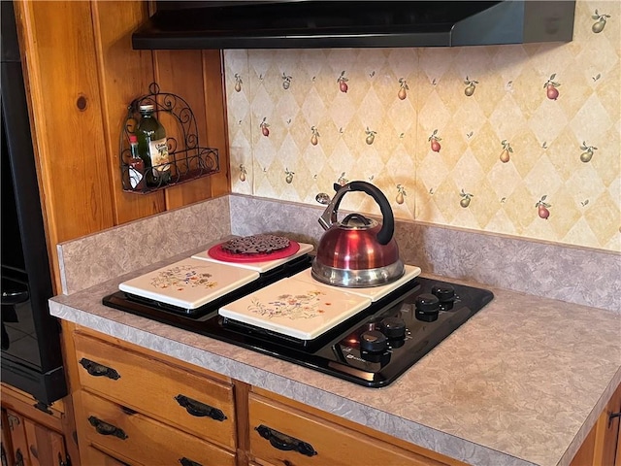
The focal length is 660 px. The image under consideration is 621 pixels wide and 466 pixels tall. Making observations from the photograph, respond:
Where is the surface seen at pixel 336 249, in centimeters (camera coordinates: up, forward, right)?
(-4, 150, 6)

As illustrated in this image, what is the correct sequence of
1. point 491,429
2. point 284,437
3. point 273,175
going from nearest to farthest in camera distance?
point 491,429, point 284,437, point 273,175

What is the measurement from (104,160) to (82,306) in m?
0.36

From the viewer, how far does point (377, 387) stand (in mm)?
1143

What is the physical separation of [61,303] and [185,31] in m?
0.70

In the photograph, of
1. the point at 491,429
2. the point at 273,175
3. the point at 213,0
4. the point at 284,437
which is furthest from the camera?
the point at 273,175

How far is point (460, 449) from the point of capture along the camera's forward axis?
1.01 meters

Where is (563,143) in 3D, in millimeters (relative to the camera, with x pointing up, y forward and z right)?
(195, 1424, 548)

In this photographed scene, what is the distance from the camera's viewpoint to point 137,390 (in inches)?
59.2

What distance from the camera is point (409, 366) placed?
1199 millimetres

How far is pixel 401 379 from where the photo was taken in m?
1.17

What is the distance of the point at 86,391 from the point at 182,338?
0.43 metres

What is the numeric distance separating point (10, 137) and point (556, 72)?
1202 mm

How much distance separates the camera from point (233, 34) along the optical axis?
142 cm

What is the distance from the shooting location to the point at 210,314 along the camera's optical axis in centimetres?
144

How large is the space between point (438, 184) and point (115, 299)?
0.82m

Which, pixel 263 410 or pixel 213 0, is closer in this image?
pixel 263 410

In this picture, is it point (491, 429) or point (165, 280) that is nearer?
point (491, 429)

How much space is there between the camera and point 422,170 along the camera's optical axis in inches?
64.3

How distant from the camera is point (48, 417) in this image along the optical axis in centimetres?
180

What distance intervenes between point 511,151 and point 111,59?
0.98 metres

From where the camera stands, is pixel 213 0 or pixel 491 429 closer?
pixel 491 429

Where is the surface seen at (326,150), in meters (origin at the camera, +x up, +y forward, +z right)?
(0.22, 1.78, 0.04)
